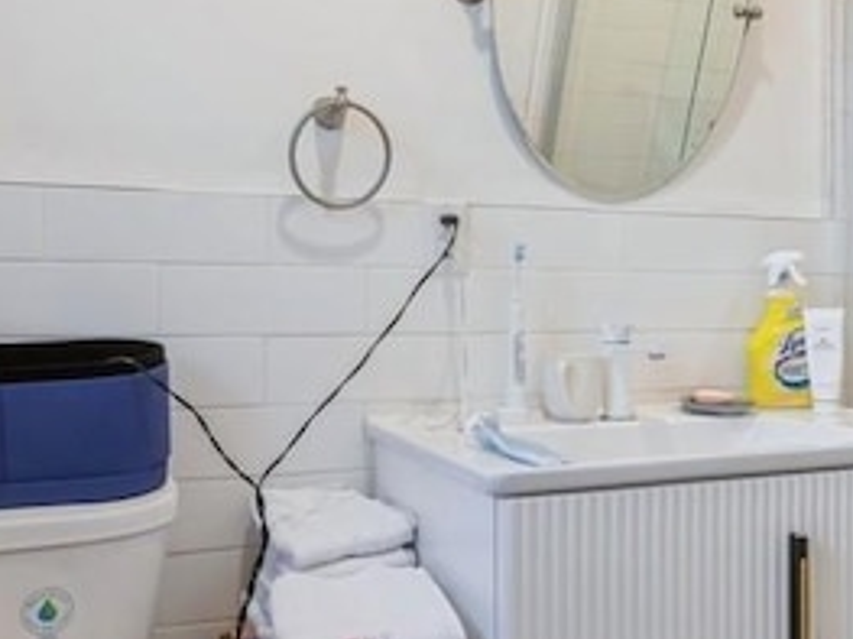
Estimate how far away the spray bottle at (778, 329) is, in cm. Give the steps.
Edge pixels: (772, 252), (779, 409)
Actual span ≈ 24.6 cm
Apparent span = sqrt((779 - 772)^2 + (409 - 252)^2) = 157 px
Focal length ≈ 920 px
Distance from the camera = focal length * actual span / apparent span = 920 * 24.6 / 157 = 144.2 cm
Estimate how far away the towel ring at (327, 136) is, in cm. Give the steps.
Edge pixels: (340, 86), (340, 212)
Actual span ≈ 17.1 cm
Apparent span = 212 - 86 = 126 px
Distance from the camera = focal length * actual span / apparent span = 920 * 17.1 / 126 = 124.9 cm
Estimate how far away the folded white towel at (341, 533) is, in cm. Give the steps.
Edge pixels: (268, 530), (414, 520)
Actual span ≈ 17.3 cm
Apparent span = sqrt((414 - 268)^2 + (530 - 520)^2) = 146 px
Distance from the camera = focal length * actual span / apparent span = 920 * 17.3 / 146 = 109.0 cm
